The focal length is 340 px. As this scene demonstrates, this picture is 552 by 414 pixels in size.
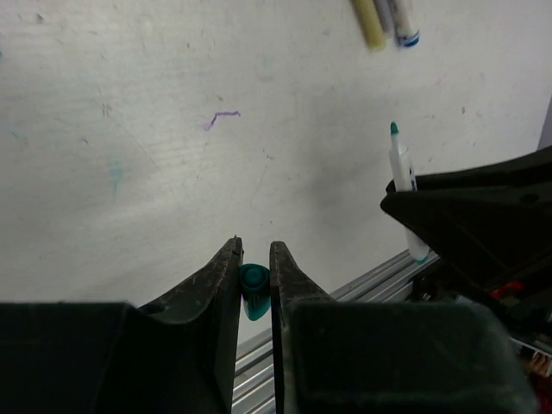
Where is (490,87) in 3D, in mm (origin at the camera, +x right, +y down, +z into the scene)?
(268, -149, 406)

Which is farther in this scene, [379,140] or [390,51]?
[379,140]

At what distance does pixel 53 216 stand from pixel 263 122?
0.138 meters

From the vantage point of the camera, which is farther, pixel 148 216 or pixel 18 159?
pixel 148 216

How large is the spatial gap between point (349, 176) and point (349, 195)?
0.019 metres

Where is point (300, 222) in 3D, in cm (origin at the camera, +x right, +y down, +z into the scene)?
(2.6, 1.1, 28.5)

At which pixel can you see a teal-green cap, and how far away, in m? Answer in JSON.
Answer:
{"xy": [254, 286], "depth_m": 0.125}

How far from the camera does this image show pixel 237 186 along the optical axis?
23.6cm

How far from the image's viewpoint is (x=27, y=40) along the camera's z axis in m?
0.147

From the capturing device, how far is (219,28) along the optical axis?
7.65 inches

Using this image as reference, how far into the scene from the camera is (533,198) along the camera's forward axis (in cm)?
17.1

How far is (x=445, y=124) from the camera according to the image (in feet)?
1.217

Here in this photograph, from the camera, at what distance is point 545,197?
16.5 centimetres

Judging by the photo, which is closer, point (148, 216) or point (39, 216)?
point (39, 216)

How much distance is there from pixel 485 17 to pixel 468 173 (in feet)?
0.834

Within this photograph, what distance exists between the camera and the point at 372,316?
0.109 ft

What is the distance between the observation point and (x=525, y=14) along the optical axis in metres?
0.400
